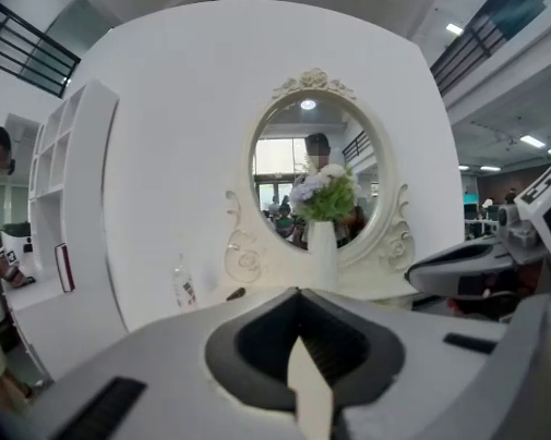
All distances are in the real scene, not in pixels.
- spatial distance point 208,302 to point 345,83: 86.0 cm
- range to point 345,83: 45.2 cm
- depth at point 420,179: 45.6 cm
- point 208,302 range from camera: 44.2 cm
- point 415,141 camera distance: 45.1 cm
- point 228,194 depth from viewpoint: 51.9 cm
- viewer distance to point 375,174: 50.2 cm
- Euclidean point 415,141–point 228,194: 71.7 cm
